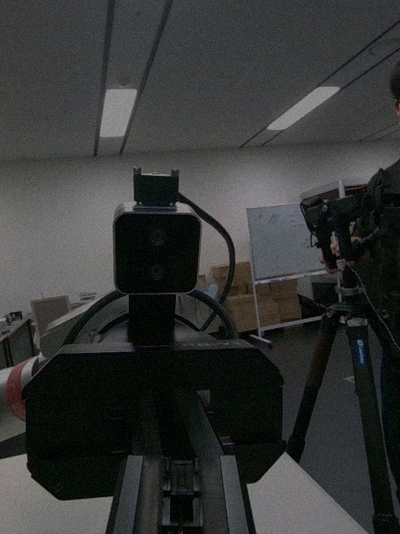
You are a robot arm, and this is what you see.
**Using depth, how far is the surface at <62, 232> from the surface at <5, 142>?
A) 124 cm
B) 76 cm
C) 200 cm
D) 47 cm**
A

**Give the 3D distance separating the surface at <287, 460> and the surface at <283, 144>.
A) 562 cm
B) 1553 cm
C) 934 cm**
A

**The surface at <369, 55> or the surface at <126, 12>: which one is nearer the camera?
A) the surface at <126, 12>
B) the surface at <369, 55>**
A

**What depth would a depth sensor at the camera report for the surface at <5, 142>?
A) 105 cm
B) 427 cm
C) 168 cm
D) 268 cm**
B

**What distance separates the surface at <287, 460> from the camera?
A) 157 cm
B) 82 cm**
B

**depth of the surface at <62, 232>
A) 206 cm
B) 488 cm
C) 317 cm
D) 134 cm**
B

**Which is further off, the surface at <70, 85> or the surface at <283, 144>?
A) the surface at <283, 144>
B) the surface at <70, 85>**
A

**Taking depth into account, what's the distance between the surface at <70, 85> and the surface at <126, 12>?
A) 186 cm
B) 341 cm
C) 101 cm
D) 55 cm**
C

